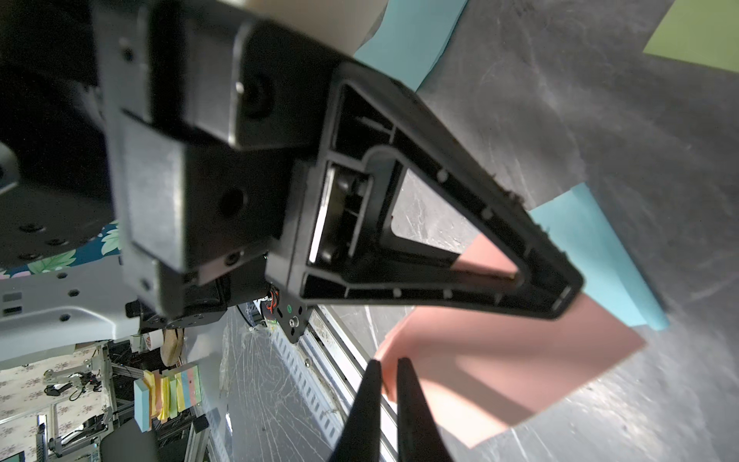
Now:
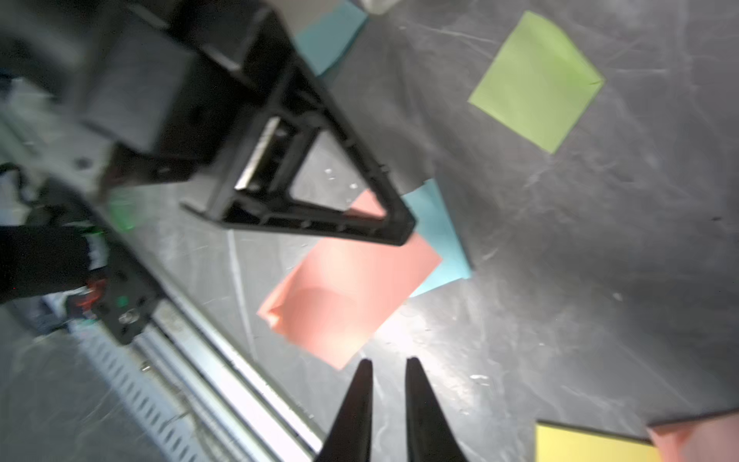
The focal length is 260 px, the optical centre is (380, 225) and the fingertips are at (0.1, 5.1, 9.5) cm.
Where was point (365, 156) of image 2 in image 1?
[472, 186]
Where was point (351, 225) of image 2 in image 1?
[462, 290]
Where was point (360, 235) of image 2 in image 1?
[481, 303]
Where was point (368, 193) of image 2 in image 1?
[488, 240]
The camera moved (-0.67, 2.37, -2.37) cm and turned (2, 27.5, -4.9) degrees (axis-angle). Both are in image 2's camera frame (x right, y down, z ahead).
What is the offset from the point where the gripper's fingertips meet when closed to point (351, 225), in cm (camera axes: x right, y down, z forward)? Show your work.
Same point in image 1: (462, 290)
Lens distortion: small
Without the rotation = (462, 290) rotated by (-2, -27.5, 4.9) degrees = (328, 299)
Disparity in y = 299 − 225 = 74 px
Pixels from centre = 299 − 225 = 74 px
Depth = (focal length × move down − pixels from centre × move ahead) ÷ disparity = (260 × 2.37 − 74 × (-2.37)) ÷ 74 = (616.2 − (-175.38)) ÷ 74 = 791.58 ÷ 74 = 10.7 cm
Right of the camera = (x − centre x) × depth ÷ focal length = (351 − 380) × 10.7 ÷ 260 = -1.2 cm
Down from the camera = (y − centre y) × depth ÷ focal length = (225 − 225) × 10.7 ÷ 260 = 0.0 cm
Offset = (right, down, depth) − fingertips = (-1.2, 0.0, 10.7) − (0.1, 5.1, 9.5) = (-1.3, -5.1, 1.2) cm
Between the fingers? no
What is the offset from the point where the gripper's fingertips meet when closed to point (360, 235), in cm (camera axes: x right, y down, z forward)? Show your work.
Same point in image 1: (481, 303)
Lens distortion: small
Without the rotation = (481, 303) rotated by (-2, -27.5, 4.9) degrees = (345, 311)
Disparity in y = 311 − 235 = 76 px
Pixels from centre = 311 − 225 = 86 px
Depth = (focal length × move down − pixels from centre × move ahead) ÷ disparity = (260 × 2.37 − 86 × (-2.37)) ÷ 76 = (616.2 − (-203.82)) ÷ 76 = 820.02 ÷ 76 = 10.8 cm
Right of the camera = (x − centre x) × depth ÷ focal length = (360 − 380) × 10.8 ÷ 260 = -0.8 cm
Down from the camera = (y − centre y) × depth ÷ focal length = (235 − 225) × 10.8 ÷ 260 = 0.4 cm
Offset = (right, down, depth) − fingertips = (-0.8, 0.4, 10.8) − (0.1, 5.1, 9.5) = (-0.9, -4.7, 1.3) cm
Between the fingers? no
